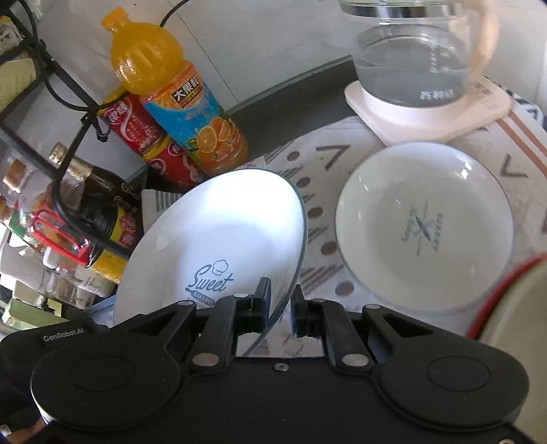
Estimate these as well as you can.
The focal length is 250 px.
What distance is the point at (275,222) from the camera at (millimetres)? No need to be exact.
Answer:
178 mm
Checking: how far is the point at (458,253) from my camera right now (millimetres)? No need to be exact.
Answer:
191 mm
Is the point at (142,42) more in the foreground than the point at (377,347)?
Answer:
no
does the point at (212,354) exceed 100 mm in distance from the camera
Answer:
no
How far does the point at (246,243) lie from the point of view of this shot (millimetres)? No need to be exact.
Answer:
189 mm
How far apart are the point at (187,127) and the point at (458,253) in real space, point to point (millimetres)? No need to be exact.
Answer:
323 mm
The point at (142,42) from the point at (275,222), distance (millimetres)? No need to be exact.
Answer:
240 mm
